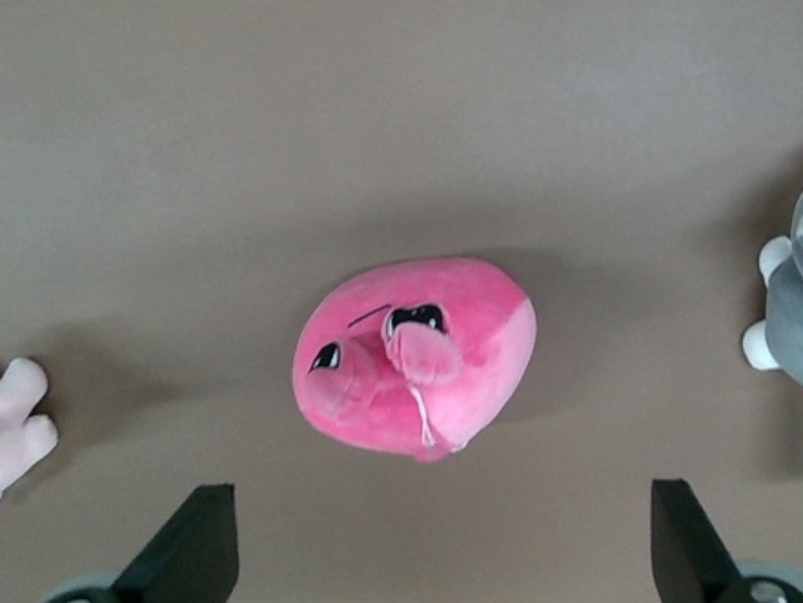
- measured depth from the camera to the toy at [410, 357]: 428 mm
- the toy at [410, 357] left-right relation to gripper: Left
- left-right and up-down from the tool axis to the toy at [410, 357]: Left by 35 mm, then down by 43 mm
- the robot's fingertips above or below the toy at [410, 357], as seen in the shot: Below
